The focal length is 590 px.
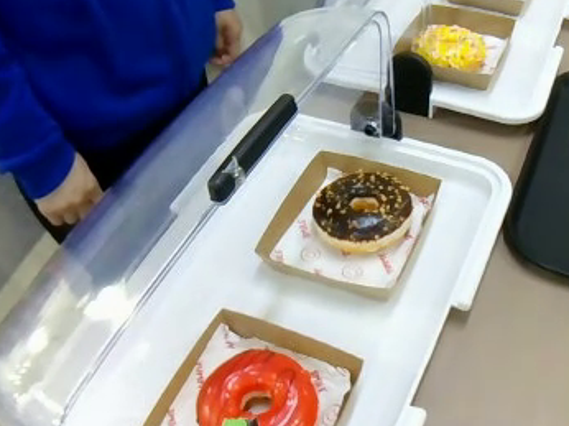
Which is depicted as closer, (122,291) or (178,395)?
(122,291)

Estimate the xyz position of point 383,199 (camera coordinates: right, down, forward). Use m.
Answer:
(0.093, -0.013, 0.552)

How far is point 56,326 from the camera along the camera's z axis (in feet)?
1.067

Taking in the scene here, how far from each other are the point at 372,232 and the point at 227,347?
6.49 inches

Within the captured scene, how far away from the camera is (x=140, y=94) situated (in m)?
0.677

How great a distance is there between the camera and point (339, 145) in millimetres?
631

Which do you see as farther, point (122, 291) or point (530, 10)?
point (530, 10)

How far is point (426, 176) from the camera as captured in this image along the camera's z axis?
0.567m

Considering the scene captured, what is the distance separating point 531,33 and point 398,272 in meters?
0.460

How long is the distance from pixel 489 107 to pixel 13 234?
1.680 metres

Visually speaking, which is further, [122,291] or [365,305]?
[365,305]

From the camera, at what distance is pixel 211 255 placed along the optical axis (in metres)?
0.574

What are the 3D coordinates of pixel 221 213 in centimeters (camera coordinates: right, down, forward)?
(-6.6, -0.1, 61.0)

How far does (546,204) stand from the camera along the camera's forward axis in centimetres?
55.7

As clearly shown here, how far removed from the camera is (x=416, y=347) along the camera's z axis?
0.466 meters

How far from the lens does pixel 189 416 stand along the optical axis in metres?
0.448

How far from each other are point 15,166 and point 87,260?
0.263 m
